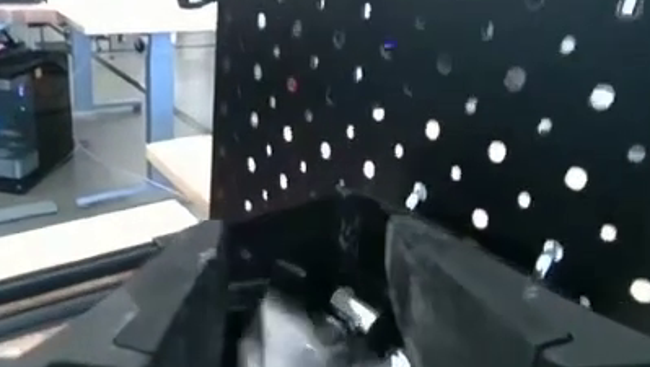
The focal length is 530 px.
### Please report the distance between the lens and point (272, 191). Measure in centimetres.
27.4 centimetres or so.

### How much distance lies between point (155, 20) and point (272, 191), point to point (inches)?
It's about 68.5 inches.

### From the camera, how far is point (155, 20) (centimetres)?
About 180.7 centimetres.

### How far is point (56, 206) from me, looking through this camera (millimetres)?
Roughly 2003 millimetres from the viewpoint.

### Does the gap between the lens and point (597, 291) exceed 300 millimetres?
No

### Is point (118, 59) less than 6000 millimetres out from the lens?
Yes

